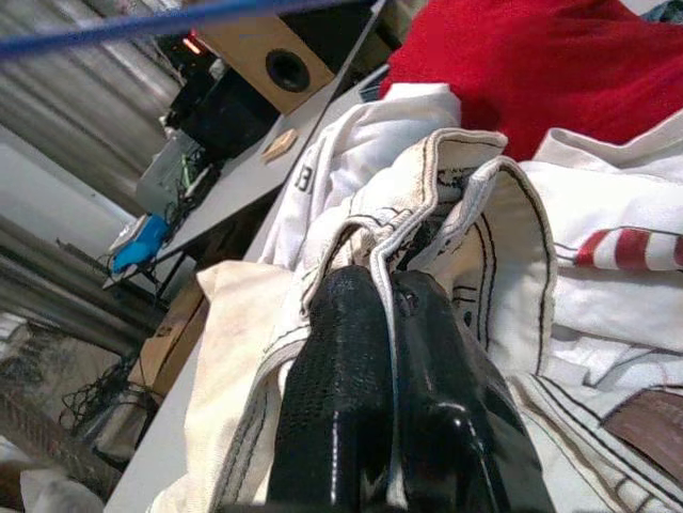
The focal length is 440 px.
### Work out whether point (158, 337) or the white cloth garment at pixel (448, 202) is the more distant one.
Ranking point (158, 337) and the white cloth garment at pixel (448, 202) by depth, the farther comes out as point (158, 337).

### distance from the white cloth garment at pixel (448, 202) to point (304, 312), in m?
Measured point to point, the white cloth garment at pixel (448, 202) and point (304, 312) are 0.046 metres apart.

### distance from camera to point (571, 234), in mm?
In this image, the depth of point (571, 234) is roughly 205 millimetres.

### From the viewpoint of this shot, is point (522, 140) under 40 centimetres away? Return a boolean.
True

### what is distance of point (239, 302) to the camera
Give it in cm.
In this image, the depth of point (239, 302) is roughly 28.8 centimetres.

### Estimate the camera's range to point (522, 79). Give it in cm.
Seen from the camera, point (522, 79) lies at a depth of 26.0 centimetres.

